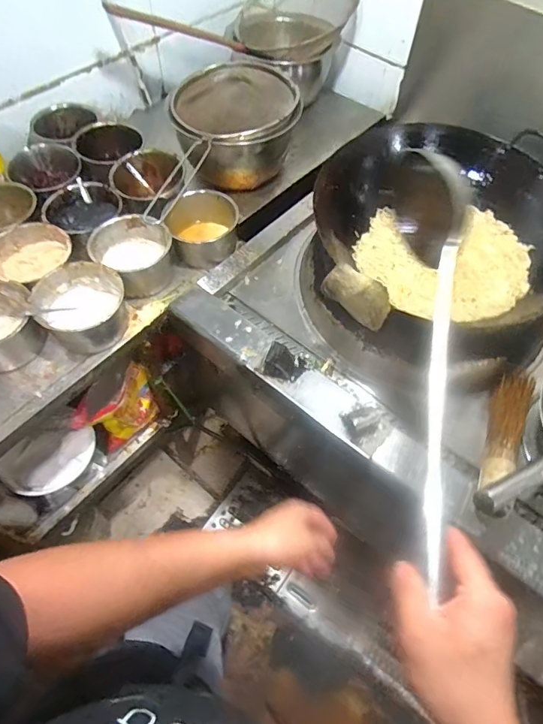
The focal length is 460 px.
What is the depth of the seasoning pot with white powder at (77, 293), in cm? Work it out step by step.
Opposite edges: (30, 303), (126, 303)
Actual size ≈ 17.6 cm
Size in pixels = 126 - 30 = 96 px
Depth = focal length · actual size / size in pixels = 460 · 17.6 / 96 = 84.3 cm
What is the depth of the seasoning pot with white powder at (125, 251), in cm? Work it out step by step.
Opposite edges: (88, 255), (172, 255)
Actual size ≈ 16.9 cm
Size in pixels = 172 - 88 = 84 px
Depth = focal length · actual size / size in pixels = 460 · 16.9 / 84 = 92.5 cm
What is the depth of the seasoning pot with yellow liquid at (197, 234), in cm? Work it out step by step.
Opposite edges: (201, 189), (201, 269)
Actual size ≈ 16.7 cm
Size in pixels = 269 - 189 = 80 px
Depth = focal length · actual size / size in pixels = 460 · 16.7 / 80 = 96.0 cm
